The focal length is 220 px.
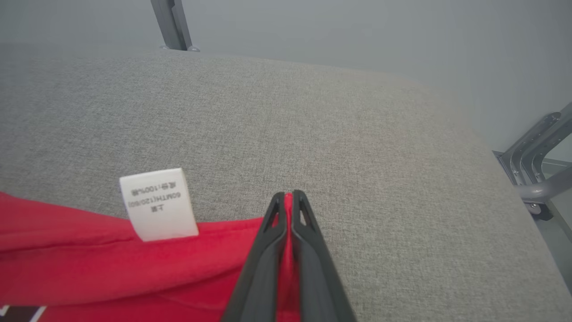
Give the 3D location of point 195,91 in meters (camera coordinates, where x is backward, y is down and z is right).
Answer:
(-0.221, -0.088, -0.091)

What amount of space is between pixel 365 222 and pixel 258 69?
213mm

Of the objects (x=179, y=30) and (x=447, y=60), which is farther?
(x=179, y=30)

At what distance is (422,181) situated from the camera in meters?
0.181

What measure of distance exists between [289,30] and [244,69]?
1.010ft

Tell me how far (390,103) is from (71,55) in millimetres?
388

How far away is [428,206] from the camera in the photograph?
166mm

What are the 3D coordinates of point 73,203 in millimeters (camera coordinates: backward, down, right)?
(-135, 16, -134)

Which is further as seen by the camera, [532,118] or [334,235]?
[532,118]

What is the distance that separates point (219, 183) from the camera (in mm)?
157

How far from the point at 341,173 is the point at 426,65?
48.8 centimetres

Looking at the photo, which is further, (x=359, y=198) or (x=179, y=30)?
(x=179, y=30)

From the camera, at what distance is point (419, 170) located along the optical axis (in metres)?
0.188

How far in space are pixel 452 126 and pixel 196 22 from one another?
1.839 ft

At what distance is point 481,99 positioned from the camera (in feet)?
1.719

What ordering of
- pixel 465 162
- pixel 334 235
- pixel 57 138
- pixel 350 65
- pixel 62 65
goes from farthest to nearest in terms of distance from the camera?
pixel 350 65
pixel 62 65
pixel 465 162
pixel 57 138
pixel 334 235

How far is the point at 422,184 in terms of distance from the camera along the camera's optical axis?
0.179 m

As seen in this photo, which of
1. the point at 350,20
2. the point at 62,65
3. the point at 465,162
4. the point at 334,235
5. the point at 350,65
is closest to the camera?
the point at 334,235

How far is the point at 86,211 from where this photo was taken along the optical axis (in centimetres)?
13.1

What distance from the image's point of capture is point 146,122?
0.610 ft

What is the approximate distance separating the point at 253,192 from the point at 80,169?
0.403ft

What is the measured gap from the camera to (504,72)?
0.471 meters

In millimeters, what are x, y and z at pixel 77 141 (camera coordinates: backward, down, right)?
(-166, -29, -160)
